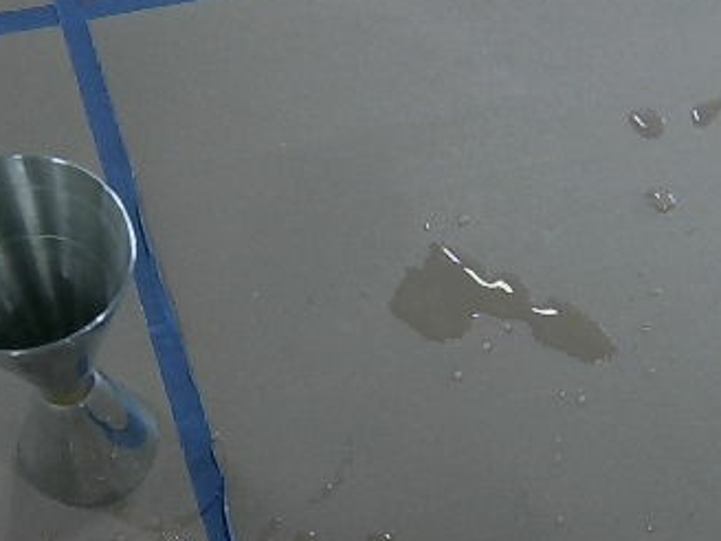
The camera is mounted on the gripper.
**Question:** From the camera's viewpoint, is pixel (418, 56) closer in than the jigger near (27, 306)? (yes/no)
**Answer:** no

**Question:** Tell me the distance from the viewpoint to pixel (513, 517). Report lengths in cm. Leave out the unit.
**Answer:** 31.6

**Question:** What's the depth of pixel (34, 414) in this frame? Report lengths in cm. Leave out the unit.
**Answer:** 31.4

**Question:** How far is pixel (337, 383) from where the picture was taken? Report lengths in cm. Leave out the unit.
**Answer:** 33.1

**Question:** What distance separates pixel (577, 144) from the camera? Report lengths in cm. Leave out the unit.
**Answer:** 39.1

